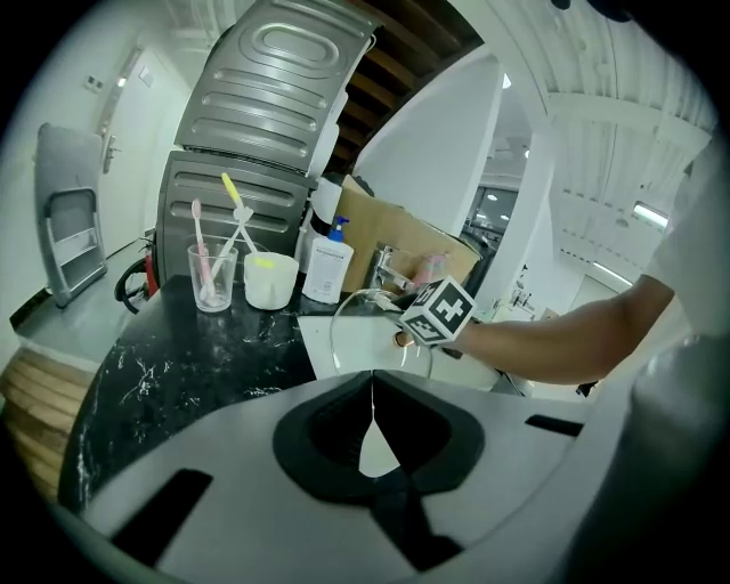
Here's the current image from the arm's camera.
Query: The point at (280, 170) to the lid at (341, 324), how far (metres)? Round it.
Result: 0.54 m.
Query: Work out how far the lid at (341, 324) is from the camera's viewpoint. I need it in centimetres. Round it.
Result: 39 cm.
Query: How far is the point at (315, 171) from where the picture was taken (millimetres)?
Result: 571 mm.
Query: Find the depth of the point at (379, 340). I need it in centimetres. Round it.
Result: 40 cm.
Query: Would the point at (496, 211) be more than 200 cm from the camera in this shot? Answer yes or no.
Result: Yes.
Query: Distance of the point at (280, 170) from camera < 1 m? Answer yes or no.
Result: Yes.
